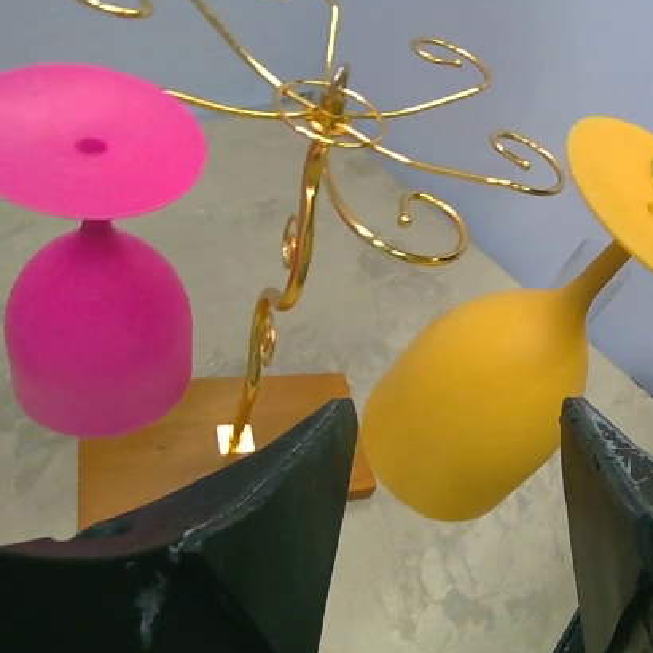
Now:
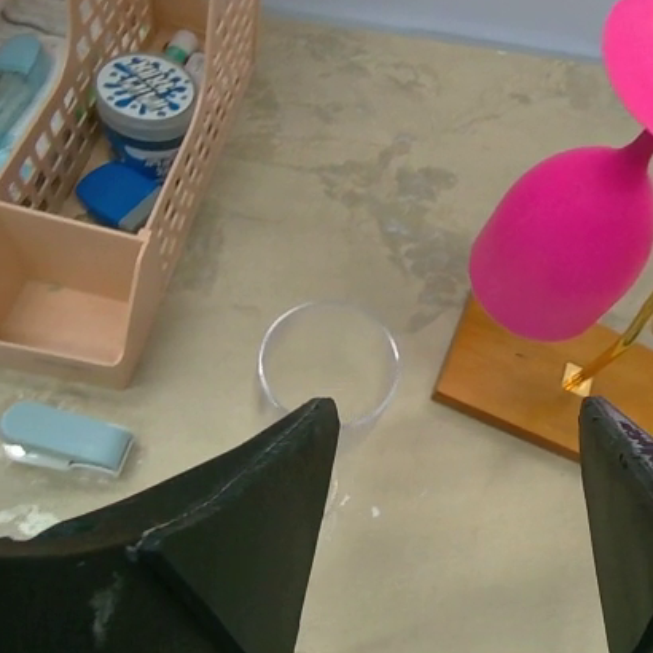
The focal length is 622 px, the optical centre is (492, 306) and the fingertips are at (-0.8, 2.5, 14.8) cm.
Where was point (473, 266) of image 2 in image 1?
[24, 397]
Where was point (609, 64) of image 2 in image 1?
out of view
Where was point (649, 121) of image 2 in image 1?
[51, 207]
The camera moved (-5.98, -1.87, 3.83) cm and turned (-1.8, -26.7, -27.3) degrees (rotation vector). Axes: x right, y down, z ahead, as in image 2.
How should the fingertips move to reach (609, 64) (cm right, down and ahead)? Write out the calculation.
Match in image 1: out of view, so can't triangulate
Depth ≈ 19.6 cm
Right of the camera = (x − centre x) × depth / focal length = (609 − 492) × 19.6 / 622 = 3.7 cm
Down from the camera = (y − centre y) × depth / focal length = (64 − 306) × 19.6 / 622 = -7.6 cm
Offset = (right, down, depth) − fingertips = (3.7, -7.6, 19.6) − (-0.8, 2.5, 14.8) = (4.5, -10.1, 4.8) cm
Is that point where the fingertips would close? no
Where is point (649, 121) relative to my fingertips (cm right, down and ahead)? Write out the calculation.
Match in image 1: (51, 207)
Lens distortion: small
Without the rotation = (51, 207) rotated by (1.8, 26.7, 27.3) degrees = (466, 104)
Parallax in x = 466 − 649 = -183 px
Pixels from centre = 466 − 492 = -26 px
Depth = (focal length × move right − pixels from centre × move ahead) / parallax = (622 × (-5.98) − (-26) × 3.83) / (-183) = (-3719.56 − (-99.58)) / (-183) = -3619.98 / (-183) = 19.8 cm
Right of the camera = (x − centre x) × depth / focal length = (649 − 492) × 19.8 / 622 = 5.0 cm
Down from the camera = (y − centre y) × depth / focal length = (121 − 306) × 19.8 / 622 = -5.9 cm
Offset = (right, down, depth) − fingertips = (5.0, -5.9, 19.8) − (-0.8, 2.5, 14.8) = (5.8, -8.4, 5.0) cm
Is that point where the fingertips would close? no
